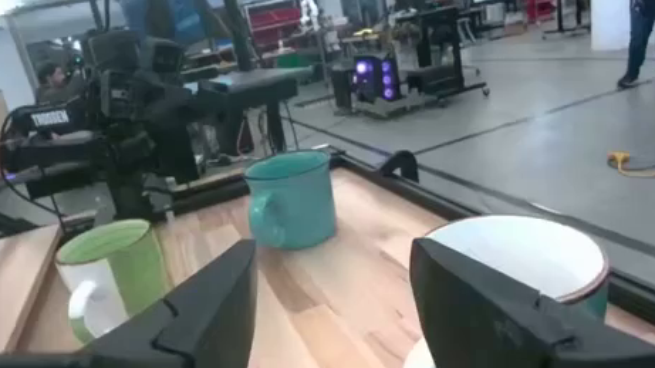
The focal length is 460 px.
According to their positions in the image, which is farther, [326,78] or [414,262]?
[326,78]

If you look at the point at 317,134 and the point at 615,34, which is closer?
the point at 317,134

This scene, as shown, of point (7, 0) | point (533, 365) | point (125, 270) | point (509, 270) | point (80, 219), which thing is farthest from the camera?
point (7, 0)

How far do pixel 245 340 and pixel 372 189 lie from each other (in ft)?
2.02

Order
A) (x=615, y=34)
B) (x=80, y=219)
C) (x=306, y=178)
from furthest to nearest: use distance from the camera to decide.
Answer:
(x=615, y=34)
(x=80, y=219)
(x=306, y=178)

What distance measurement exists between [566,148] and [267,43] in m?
3.25

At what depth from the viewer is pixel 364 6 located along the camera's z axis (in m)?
5.26

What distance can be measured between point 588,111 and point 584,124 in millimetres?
325

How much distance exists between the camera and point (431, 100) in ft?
15.54

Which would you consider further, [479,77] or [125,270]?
[479,77]

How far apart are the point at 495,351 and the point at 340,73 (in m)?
5.22

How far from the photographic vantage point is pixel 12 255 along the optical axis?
1.875 ft

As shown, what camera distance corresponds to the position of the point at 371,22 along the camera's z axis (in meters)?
5.25

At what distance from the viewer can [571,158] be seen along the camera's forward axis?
2.92 m

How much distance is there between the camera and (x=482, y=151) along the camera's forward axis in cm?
329.2

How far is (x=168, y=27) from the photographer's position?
3.564 ft

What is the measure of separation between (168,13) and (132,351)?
113.6 centimetres

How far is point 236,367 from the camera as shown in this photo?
0.274 feet

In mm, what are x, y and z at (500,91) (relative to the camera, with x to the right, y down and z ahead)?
(1732, -932, 4766)

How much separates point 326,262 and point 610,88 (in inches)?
176.25

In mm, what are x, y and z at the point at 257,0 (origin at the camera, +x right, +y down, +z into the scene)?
(-773, -2020, 4988)

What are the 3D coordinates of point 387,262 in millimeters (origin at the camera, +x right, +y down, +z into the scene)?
(61, 82, 493)

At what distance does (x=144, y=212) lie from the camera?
72.3cm
